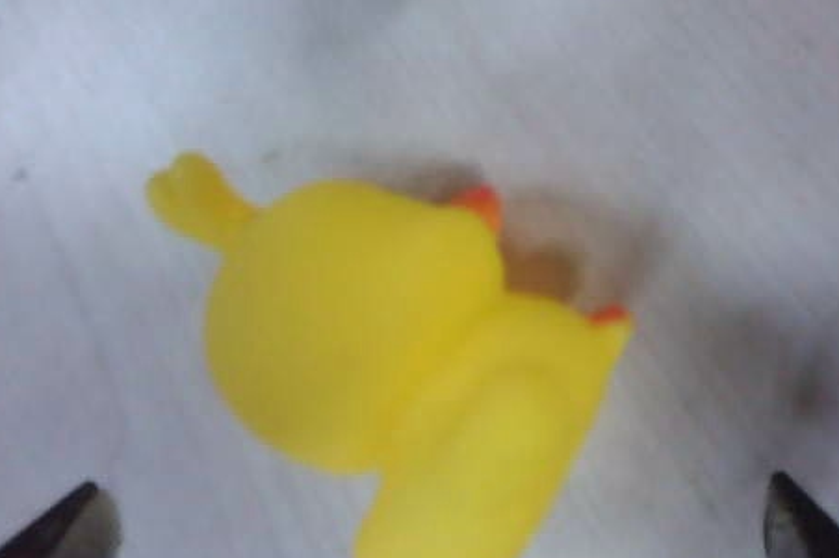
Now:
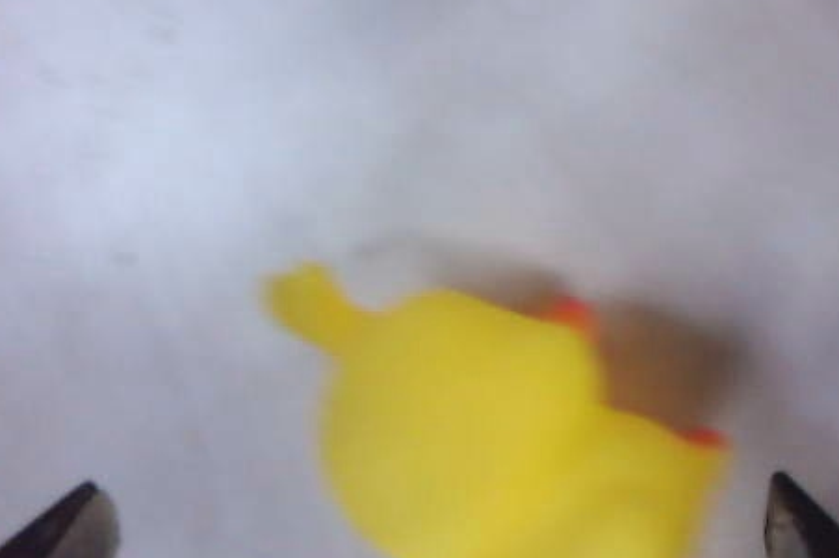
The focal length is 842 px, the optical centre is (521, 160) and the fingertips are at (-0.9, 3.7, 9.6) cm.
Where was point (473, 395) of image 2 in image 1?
[357, 279]
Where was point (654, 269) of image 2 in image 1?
[574, 165]
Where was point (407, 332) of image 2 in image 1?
[292, 219]
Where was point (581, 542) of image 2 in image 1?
[472, 423]
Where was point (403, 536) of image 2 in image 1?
[287, 427]
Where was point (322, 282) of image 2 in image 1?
[207, 173]
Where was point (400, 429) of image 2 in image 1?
[281, 318]
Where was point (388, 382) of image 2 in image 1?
[271, 271]
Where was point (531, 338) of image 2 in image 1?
[421, 221]
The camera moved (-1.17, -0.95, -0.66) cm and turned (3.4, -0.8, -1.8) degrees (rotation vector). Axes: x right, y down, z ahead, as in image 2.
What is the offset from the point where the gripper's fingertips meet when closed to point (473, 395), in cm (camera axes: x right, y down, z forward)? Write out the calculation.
In image 1: (357, 279)
Lens distortion: small
Without the rotation = (357, 279) rotated by (-3.4, 0.8, 1.8) degrees = (363, 325)
Shift in x = 363 - 473 = -110 px
Pixels from centre = 363 - 521 = -158 px
Depth = (focal length · move right - pixels from centre · move ahead) / shift = (842 · (-1.17) - (-158) · (-0.66)) / (-110) = (-985.14 - 104.28) / (-110) = -1089.42 / (-110) = 9.9 cm
Right of the camera = (x - centre x) · depth / focal length = (473 - 521) · 9.9 / 842 = -0.6 cm
Down from the camera = (y - centre y) · depth / focal length = (395 - 160) · 9.9 / 842 = 2.8 cm
From the fingertips = (right, down, depth) - fingertips = (-0.6, 2.8, 9.9) - (-0.9, 3.7, 9.6) = (0.3, -0.9, 0.3) cm
Would the fingertips close on that exact spot? maybe
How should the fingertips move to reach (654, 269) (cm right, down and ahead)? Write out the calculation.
In image 1: (574, 165)
Lens distortion: small
Without the rotation = (574, 165) rotated by (-3.4, 0.8, 1.8) degrees = (585, 217)
Shift in x = 585 - 654 = -69 px
Pixels from centre = 585 - 521 = 64 px
Depth = (focal length · move right - pixels from centre · move ahead) / shift = (842 · (-1.17) - 64 · (-0.66)) / (-69) = (-985.14 - (-42.24)) / (-69) = -942.9 / (-69) = 13.7 cm
Right of the camera = (x - centre x) · depth / focal length = (654 - 521) · 13.7 / 842 = 2.2 cm
Down from the camera = (y - centre y) · depth / focal length = (269 - 160) · 13.7 / 842 = 1.8 cm
From the fingertips = (right, down, depth) - fingertips = (2.2, 1.8, 13.7) - (-0.9, 3.7, 9.6) = (3.1, -1.9, 4.1) cm
Would the fingertips close on that exact spot? no
